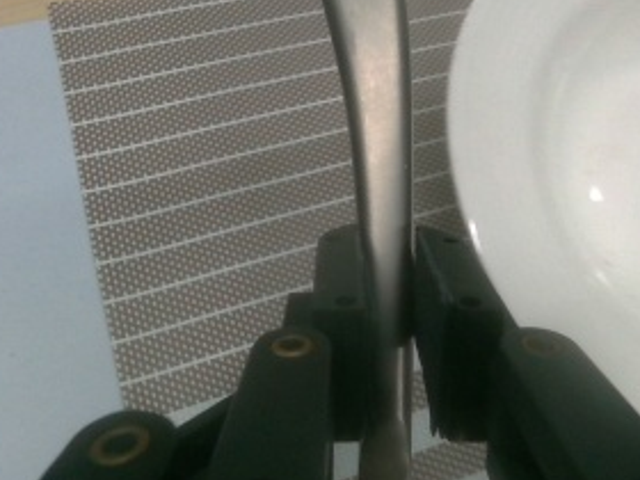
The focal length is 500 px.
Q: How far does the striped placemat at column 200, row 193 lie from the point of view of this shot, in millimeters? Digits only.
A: 166
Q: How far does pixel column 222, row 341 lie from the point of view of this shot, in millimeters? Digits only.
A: 154
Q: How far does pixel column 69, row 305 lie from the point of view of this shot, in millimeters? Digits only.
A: 155
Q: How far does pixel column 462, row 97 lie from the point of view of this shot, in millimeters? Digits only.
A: 144
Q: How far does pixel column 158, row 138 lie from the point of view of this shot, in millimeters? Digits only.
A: 170
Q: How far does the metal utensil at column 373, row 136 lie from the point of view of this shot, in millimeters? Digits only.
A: 91
